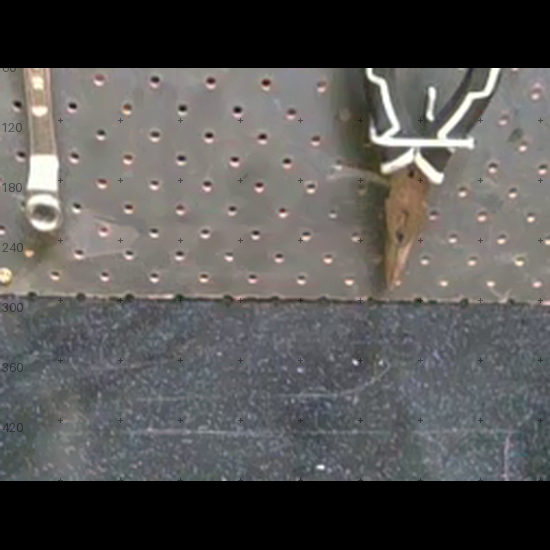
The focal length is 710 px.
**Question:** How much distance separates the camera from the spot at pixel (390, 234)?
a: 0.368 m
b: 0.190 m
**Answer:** a

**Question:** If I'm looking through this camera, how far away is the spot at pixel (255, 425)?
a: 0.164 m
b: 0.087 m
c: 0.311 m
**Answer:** c

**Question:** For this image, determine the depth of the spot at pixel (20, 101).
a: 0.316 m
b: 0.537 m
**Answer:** a

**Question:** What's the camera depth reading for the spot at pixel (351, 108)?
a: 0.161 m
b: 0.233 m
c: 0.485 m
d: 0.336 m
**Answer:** d

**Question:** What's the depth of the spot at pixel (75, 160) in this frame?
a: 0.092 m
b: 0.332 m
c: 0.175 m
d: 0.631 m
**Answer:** b

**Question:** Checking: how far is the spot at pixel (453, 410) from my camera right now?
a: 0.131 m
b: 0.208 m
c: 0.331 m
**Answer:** c

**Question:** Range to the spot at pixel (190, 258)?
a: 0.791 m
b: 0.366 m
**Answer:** b

